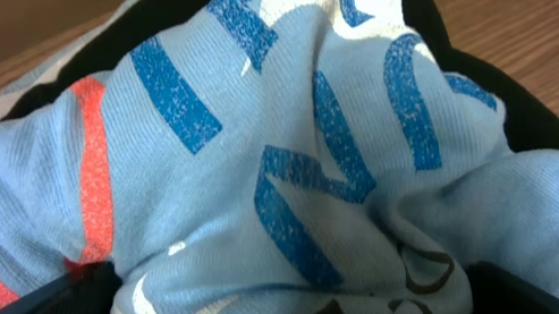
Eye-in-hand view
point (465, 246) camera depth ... 9 cm.
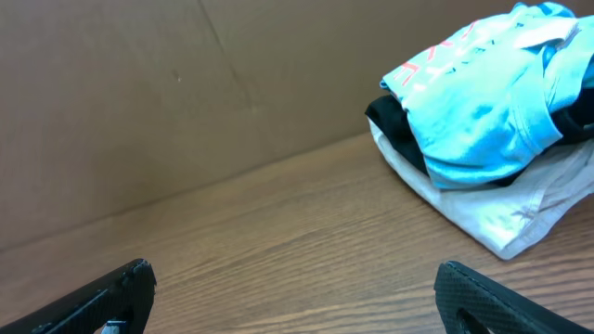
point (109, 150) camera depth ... 63 cm.
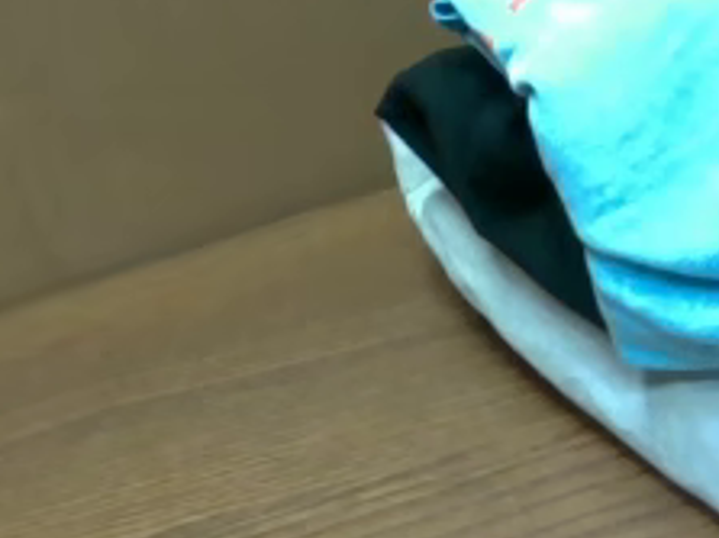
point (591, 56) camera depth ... 33 cm.
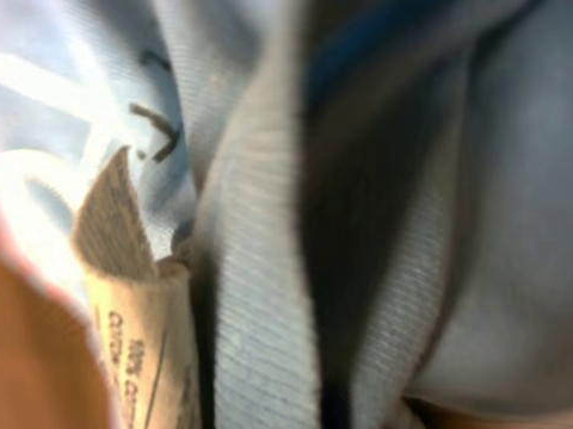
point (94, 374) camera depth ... 28 cm.
